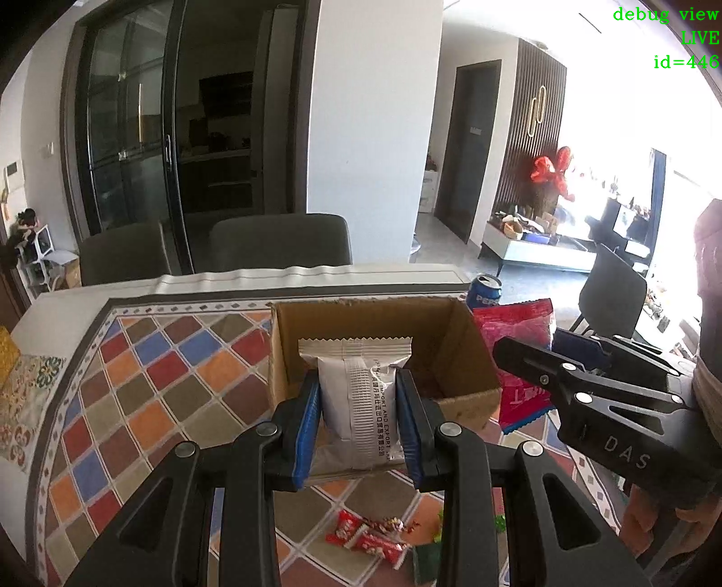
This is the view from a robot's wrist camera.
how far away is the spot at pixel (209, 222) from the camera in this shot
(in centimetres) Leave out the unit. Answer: 265.4
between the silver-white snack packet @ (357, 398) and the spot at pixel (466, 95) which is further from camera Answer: spot at pixel (466, 95)
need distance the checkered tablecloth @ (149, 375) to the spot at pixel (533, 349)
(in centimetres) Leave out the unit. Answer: 50.9
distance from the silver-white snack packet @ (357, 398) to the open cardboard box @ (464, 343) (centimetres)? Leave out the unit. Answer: 26.1
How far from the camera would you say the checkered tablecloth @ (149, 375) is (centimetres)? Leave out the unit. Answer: 35.9
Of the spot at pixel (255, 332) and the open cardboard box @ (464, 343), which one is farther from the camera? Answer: spot at pixel (255, 332)
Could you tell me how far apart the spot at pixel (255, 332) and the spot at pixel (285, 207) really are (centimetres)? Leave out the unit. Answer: 116.0
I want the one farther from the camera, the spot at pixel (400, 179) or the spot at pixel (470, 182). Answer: spot at pixel (470, 182)
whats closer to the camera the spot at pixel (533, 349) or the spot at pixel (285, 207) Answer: spot at pixel (533, 349)
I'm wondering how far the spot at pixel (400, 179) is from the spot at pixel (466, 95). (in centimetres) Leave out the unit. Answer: 243.8
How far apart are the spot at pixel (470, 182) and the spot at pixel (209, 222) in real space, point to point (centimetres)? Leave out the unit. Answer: 299.3
